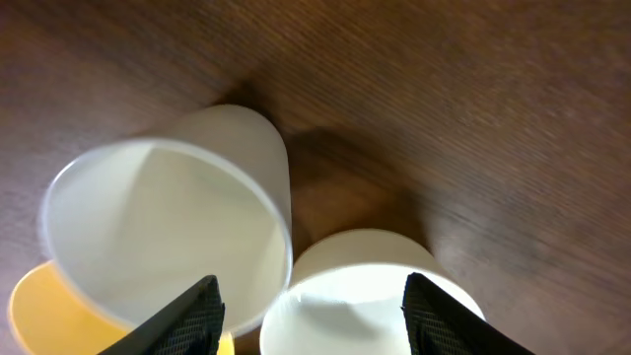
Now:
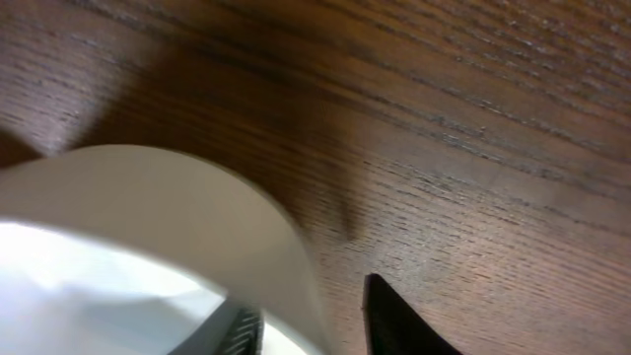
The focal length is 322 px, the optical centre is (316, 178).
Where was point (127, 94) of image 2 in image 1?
[361, 210]
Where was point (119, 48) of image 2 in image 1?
[366, 193]
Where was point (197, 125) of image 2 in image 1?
[387, 226]
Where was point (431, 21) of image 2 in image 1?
[499, 199]
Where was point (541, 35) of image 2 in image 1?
[542, 208]
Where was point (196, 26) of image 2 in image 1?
[404, 189]
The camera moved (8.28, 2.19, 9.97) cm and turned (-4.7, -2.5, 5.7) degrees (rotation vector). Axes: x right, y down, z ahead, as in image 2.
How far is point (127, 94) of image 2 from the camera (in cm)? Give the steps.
In image 1: (361, 210)
Lens distortion: small
Without the rotation = (361, 210) rotated by (4.7, 2.5, -5.7) degrees = (377, 178)
Shift in x = 377 - 127 = 250 px
Pixels from centre = 377 - 316 = 61 px
Depth = (focal length * move right - pixels from centre * move ahead) / shift = (322 * 8.28 - 61 * 9.97) / 250 = (2666.16 - 608.17) / 250 = 2057.99 / 250 = 8.2 cm
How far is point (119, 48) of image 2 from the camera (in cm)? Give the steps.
In image 1: (366, 193)
Lens distortion: small
Without the rotation = (366, 193) rotated by (4.7, 2.5, -5.7) degrees = (380, 161)
Shift in x = 380 - 119 = 261 px
Pixels from centre = 380 - 316 = 64 px
Depth = (focal length * move right - pixels from centre * move ahead) / shift = (322 * 8.28 - 64 * 9.97) / 261 = (2666.16 - 638.08) / 261 = 2028.08 / 261 = 7.8 cm
